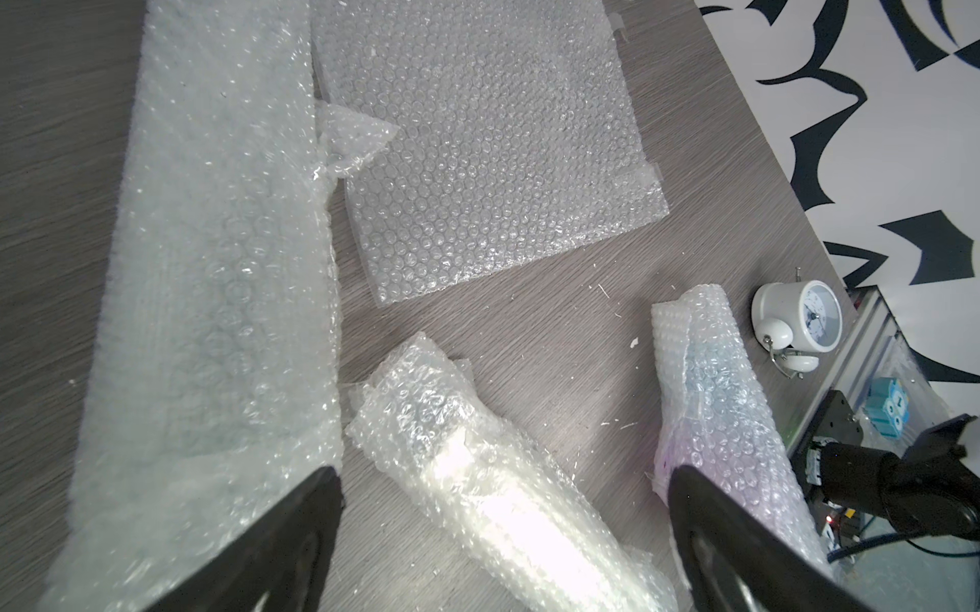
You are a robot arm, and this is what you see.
the white alarm clock at (798, 322) width estimate = 9.8 cm
the white alarm clock at (798, 322) distance from viewpoint = 36.2 cm
